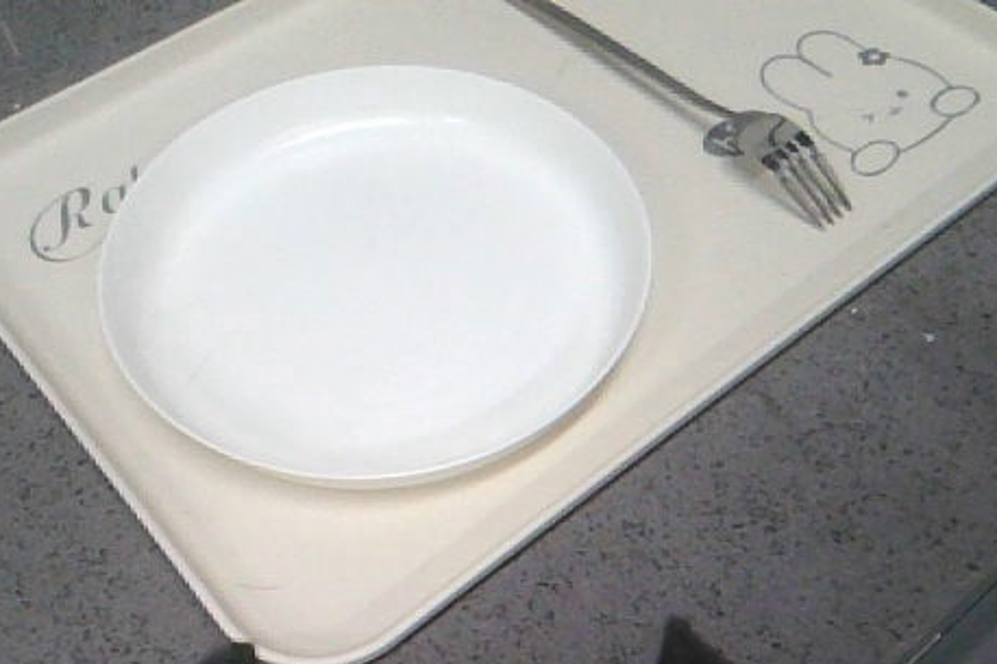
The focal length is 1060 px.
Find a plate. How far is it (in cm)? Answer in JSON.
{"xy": [373, 273], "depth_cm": 37.4}
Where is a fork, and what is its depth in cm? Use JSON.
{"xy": [760, 136], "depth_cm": 39.6}
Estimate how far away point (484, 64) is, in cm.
43.3
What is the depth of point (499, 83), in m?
0.406
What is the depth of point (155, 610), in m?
0.311
